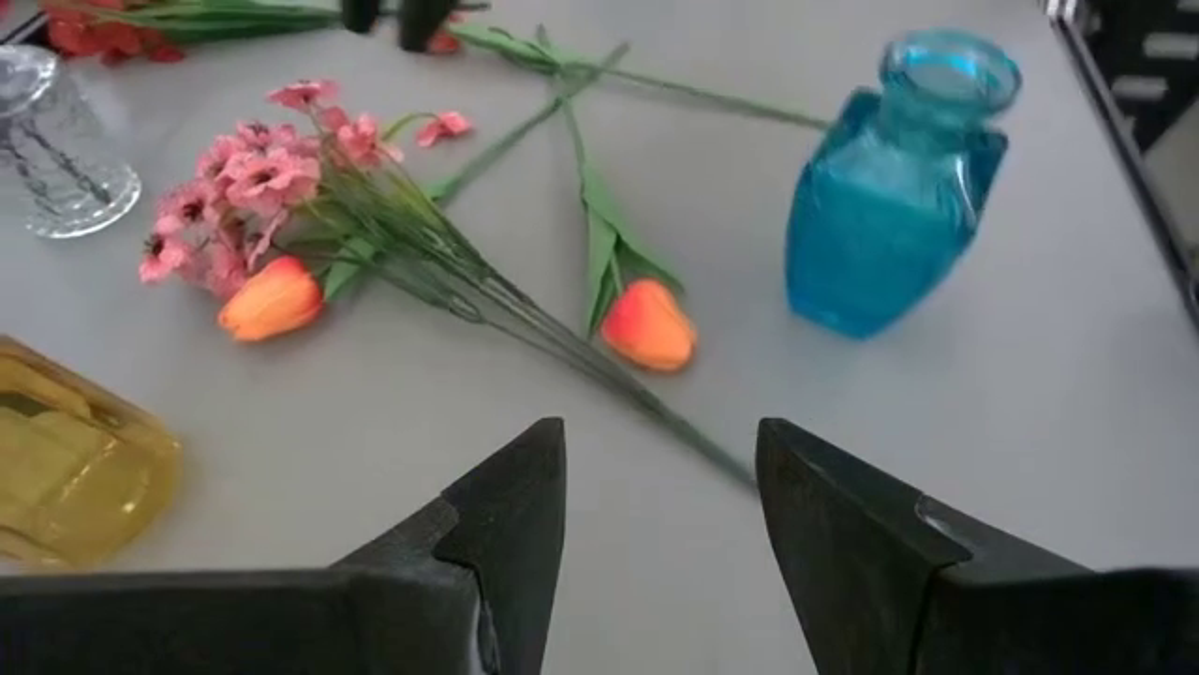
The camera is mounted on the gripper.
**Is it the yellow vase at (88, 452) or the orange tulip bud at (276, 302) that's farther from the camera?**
orange tulip bud

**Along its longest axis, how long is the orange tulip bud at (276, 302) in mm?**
46

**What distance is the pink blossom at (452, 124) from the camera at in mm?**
383

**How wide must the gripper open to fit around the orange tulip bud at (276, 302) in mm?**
31

